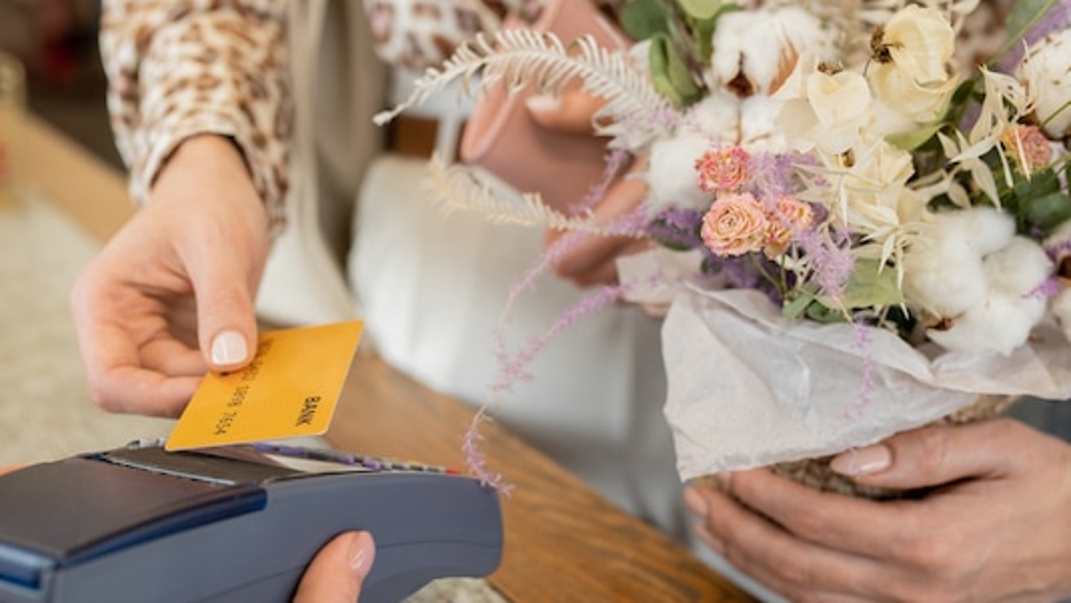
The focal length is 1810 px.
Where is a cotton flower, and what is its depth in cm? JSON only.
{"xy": [763, 49], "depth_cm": 84.0}
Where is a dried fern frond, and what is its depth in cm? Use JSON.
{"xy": [551, 77], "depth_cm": 89.0}
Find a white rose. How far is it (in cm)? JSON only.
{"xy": [913, 63], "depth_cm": 79.4}
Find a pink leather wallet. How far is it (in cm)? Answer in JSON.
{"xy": [537, 143], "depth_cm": 105.8}
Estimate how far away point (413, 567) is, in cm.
84.2
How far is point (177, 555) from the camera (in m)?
0.718
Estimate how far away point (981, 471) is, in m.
0.916
